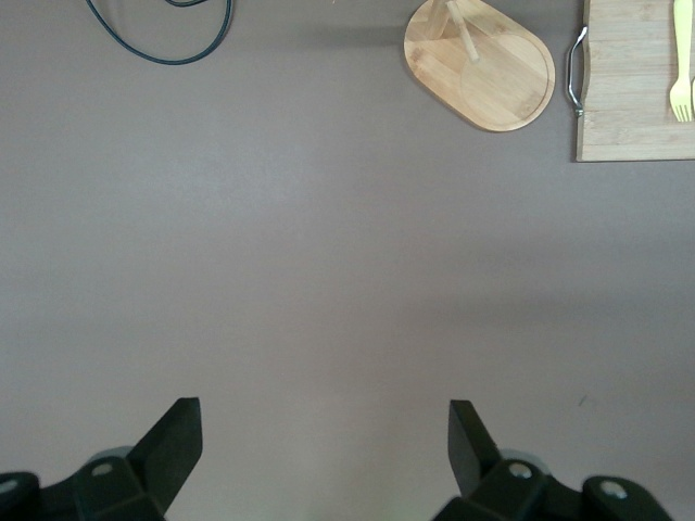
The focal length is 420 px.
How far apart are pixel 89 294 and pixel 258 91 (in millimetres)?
403

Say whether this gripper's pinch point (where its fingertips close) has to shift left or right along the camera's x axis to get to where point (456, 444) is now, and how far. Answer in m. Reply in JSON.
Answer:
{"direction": "right", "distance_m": 0.046}

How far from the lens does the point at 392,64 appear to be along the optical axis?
0.582 m

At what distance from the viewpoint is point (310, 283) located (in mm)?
629

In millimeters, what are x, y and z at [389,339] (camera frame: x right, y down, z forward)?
(58, 112, 636)

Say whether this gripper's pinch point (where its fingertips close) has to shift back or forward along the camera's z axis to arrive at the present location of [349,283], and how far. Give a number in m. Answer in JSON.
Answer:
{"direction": "forward", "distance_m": 0.463}

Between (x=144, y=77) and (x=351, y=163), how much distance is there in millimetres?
320

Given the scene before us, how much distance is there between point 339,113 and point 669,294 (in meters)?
0.548

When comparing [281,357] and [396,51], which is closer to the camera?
[396,51]

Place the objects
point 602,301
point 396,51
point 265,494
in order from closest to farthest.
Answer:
point 396,51 < point 602,301 < point 265,494

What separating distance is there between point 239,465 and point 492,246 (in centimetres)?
52.4

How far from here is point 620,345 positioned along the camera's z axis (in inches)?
24.59

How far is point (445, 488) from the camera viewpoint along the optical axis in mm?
668

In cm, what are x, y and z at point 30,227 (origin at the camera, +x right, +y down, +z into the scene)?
(-48.6, -5.8, 63.3)

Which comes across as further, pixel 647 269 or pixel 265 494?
pixel 265 494

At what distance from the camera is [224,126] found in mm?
603

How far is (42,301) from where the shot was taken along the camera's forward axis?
0.649m

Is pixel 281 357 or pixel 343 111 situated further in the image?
pixel 281 357

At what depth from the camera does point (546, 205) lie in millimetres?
601

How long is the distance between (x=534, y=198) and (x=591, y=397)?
0.318m

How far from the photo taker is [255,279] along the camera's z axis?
0.632 m

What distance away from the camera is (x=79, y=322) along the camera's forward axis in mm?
652

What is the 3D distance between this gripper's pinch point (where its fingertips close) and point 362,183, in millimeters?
478

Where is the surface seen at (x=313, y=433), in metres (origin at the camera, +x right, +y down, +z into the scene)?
(-0.059, 0.266, 0.663)

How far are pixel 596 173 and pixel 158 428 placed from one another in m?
0.643

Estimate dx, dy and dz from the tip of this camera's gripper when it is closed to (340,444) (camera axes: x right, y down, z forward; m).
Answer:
(-0.006, 0.221, 0.499)

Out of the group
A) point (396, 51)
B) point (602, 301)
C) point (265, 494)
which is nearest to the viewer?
point (396, 51)
